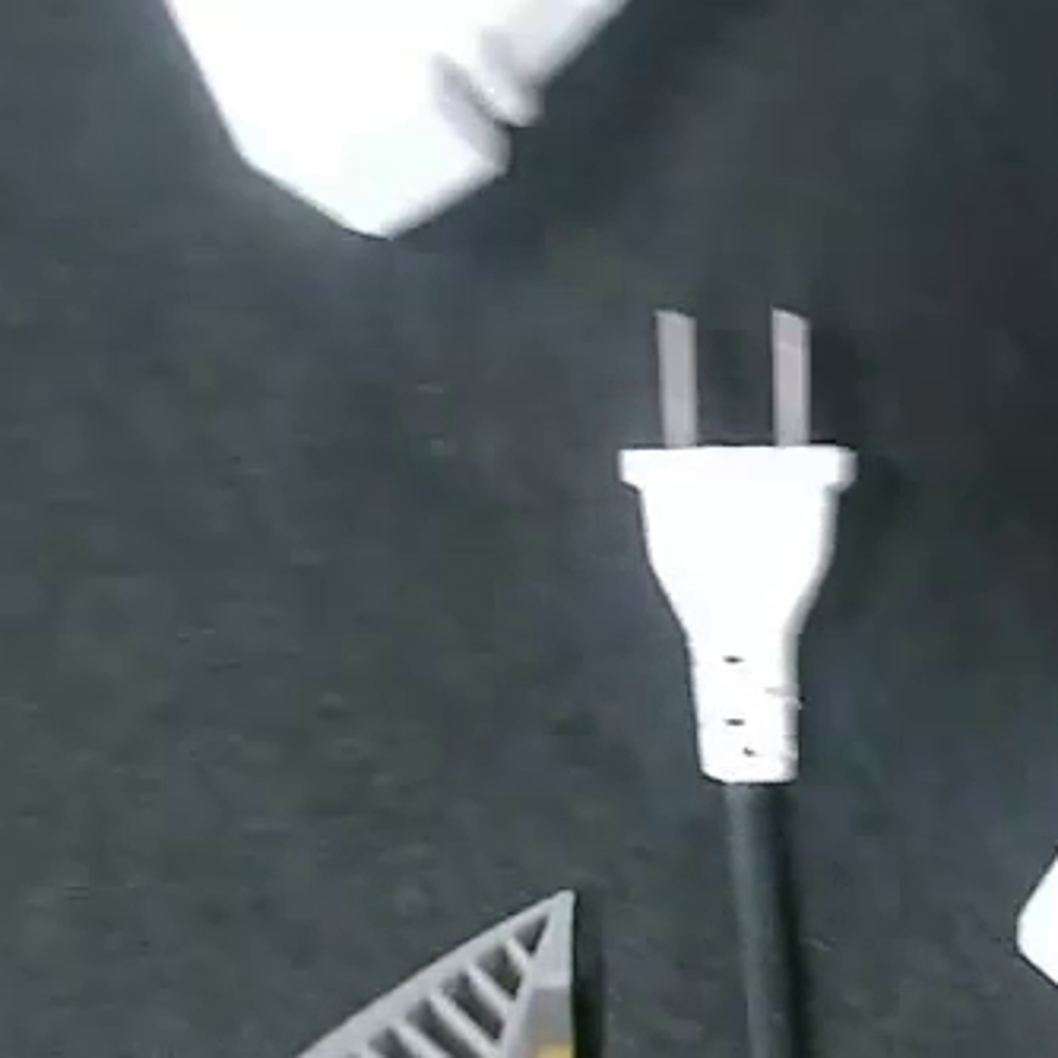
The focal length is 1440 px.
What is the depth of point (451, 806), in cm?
18.2
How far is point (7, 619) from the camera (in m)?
0.192
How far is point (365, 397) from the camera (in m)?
0.180
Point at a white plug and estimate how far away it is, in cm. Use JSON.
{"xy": [736, 514], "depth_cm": 15.9}
